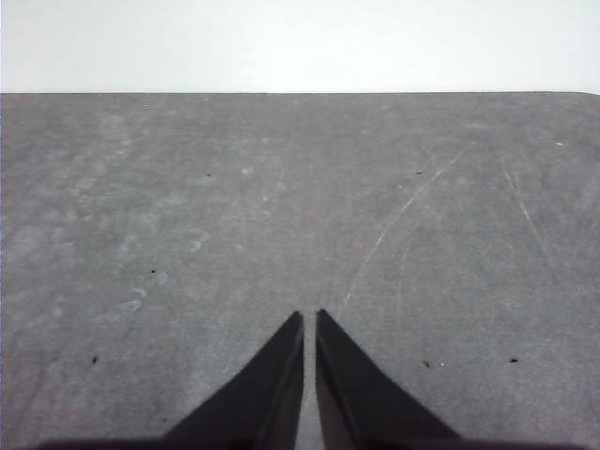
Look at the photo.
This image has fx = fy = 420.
- 14 cm: is the point at (114,415) farther than that from the camera?
A. Yes
B. No
- A.
- What is the distance between the camera and the point at (178,134)?
A. 251.7 cm
B. 54.1 cm
C. 116.7 cm
- B.
- How far into the scene is the point at (115,52), counting from the camera?
A. 114.4 cm
B. 64.0 cm
C. 365.5 cm
D. 204.5 cm
- B.
- distance camera the point at (451,117)
A. 146.7 cm
B. 94.1 cm
C. 60.4 cm
D. 38.7 cm
- C.
- How far would I have to move to get from the point at (115,52) to the point at (284,248) in a straight line?
A. 24.5 cm
B. 48.8 cm
- B.
- If you measured from the camera, would the point at (82,145) or the point at (284,248) be closer?
A. the point at (82,145)
B. the point at (284,248)
- B.
- Find the distance between the point at (178,134) and the point at (114,415).
A. 8.8 cm
B. 38.9 cm
C. 4.2 cm
D. 18.6 cm
- B.
